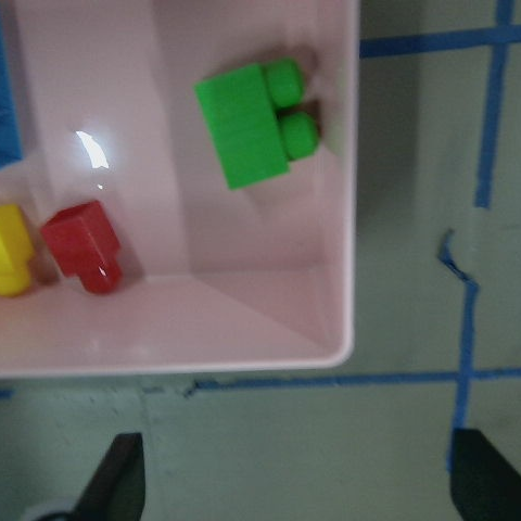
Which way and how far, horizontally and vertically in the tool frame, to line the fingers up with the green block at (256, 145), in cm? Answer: Left by 1.3 cm / up by 11.1 cm.
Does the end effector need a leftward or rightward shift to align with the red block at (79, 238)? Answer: Left.
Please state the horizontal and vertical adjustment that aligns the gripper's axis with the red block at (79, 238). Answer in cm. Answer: Left by 12.6 cm / up by 5.8 cm.
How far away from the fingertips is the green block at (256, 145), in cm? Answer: 17.4 cm.
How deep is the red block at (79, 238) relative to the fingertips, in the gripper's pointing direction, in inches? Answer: 6.5 in.
